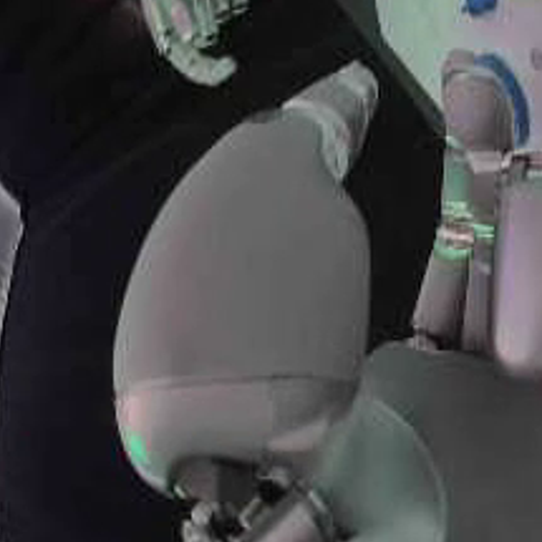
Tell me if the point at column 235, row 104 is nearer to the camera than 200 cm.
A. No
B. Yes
B

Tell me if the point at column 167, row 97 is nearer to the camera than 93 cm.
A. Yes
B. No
B

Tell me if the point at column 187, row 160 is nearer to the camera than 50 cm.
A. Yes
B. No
B

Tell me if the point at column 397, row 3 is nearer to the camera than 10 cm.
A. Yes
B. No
B

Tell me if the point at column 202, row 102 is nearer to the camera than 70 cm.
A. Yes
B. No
B

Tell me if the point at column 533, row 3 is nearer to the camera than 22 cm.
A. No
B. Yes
B

